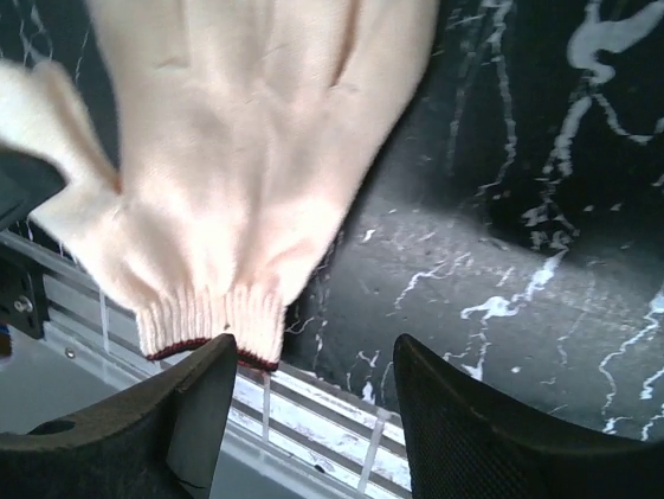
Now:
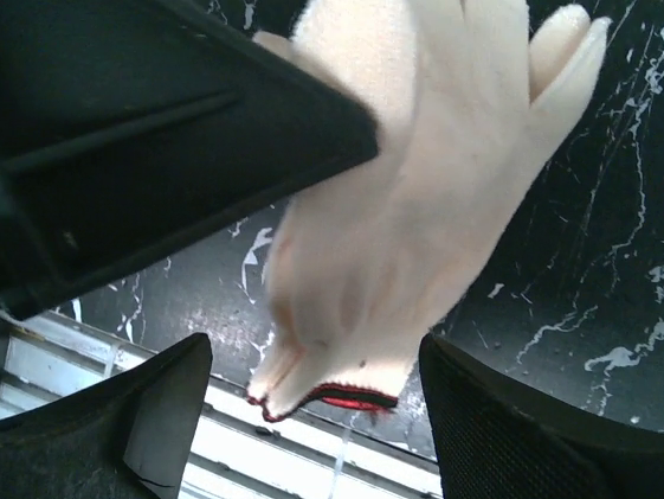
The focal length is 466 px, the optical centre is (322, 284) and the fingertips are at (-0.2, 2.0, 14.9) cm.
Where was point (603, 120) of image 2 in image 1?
[456, 31]
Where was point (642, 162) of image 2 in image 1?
[509, 81]
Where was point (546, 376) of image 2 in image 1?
[425, 322]
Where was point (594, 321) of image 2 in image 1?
[467, 269]
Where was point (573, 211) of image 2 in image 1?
[435, 148]
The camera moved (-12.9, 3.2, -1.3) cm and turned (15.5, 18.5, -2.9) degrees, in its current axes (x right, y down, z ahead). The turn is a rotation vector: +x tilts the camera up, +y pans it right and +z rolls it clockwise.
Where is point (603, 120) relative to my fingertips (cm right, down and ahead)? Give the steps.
Match in image 1: (456, 31)
Lens distortion: small
Corrected for the turn = (456, 31) rotated by (-15.5, -18.5, 2.9) degrees = (304, 186)
Parallax in x = 304 - 603 = -299 px
Pixels from centre = 304 - 322 = -18 px
Depth = (focal length * move right - pixels from centre * move ahead) / parallax = (466 * (-12.9) - (-18) * (-1.3)) / (-299) = (-6011.4 - 23.4) / (-299) = -6034.8 / (-299) = 20.2 cm
Right of the camera: about 12.3 cm
Down from the camera: about -7.2 cm
From the fingertips = (right, down, depth) - fingertips = (12.3, -7.2, 20.2) - (-0.2, 2.0, 14.9) = (12.5, -9.2, 5.3) cm
Between the fingers? no
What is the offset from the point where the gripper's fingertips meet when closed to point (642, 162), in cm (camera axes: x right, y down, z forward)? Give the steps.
Match in image 1: (509, 81)
Lens distortion: small
Corrected for the turn = (509, 81) rotated by (-15.5, -18.5, 2.9) degrees = (347, 232)
Parallax in x = 347 - 642 = -295 px
Pixels from centre = 347 - 322 = 25 px
Depth = (focal length * move right - pixels from centre * move ahead) / parallax = (466 * (-12.9) - 25 * (-1.3)) / (-295) = (-6011.4 - (-32.5)) / (-295) = -5978.9 / (-295) = 20.3 cm
Right of the camera: about 14.1 cm
Down from the camera: about -5.4 cm
From the fingertips = (right, down, depth) - fingertips = (14.1, -5.4, 20.3) - (-0.2, 2.0, 14.9) = (14.3, -7.4, 5.4) cm
Between the fingers? no
